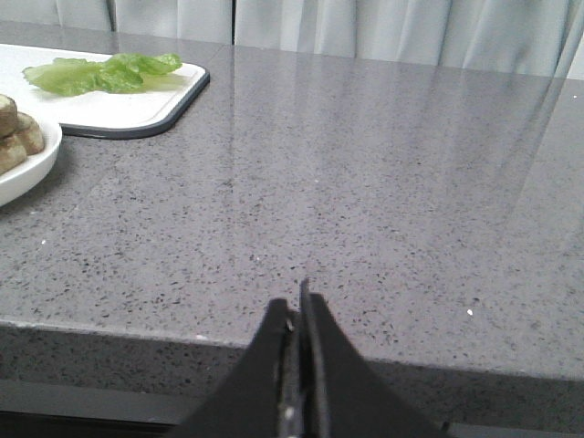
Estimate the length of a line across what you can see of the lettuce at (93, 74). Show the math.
Physical size ≈ 14.0 cm
Edges: (25, 78), (173, 70)
Size in pixels = √((173 − 25)² + (78 − 70)²) = 148 px
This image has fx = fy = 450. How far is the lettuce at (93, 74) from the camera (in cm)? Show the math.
Distance from the camera = focal length × physical size ÷ size in pixels = 450 × 14.0 ÷ 148 = 42.6 cm
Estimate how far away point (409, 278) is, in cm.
24.5
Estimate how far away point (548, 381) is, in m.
0.197
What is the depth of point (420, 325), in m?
0.216
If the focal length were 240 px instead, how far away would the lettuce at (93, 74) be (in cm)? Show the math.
Distance from the camera = focal length × physical size ÷ size in pixels = 240 × 14.0 ÷ 148 = 22.7 cm
